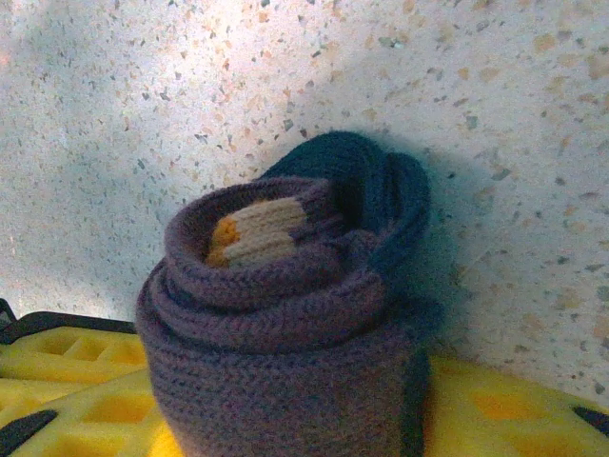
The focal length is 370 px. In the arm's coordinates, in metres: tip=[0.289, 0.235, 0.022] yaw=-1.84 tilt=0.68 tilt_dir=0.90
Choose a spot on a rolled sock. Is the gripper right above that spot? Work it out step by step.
Rolled sock: at (277, 333)
Going straight down, the gripper lands at: (343, 346)
Error right in the image ~ 0.013 m, ignoring height (the point only appears left of the landing spot because of the viewpoint)
Error up in the image ~ 0.025 m
Image right, in the arm's axes = (cos(yaw), sin(yaw)) = (cos(-1.84), sin(-1.84)) = (-0.266, -0.964)
Image up, in the arm's axes = (-sin(yaw), cos(yaw)) = (0.964, -0.266)
Move = error right * image right + error up * image up = 0.013 * (-0.266, -0.964) + 0.025 * (0.964, -0.266) = (0.021, -0.019) m
New position = tip + move = (0.289, 0.235) + (0.021, -0.019) = (0.310, 0.216) m
Distance to move = sqrt(0.021**2 + (-0.019)**2) = 0.028 m
Lined up (within 0.02 m)? 0.028 >= 0.02, so no
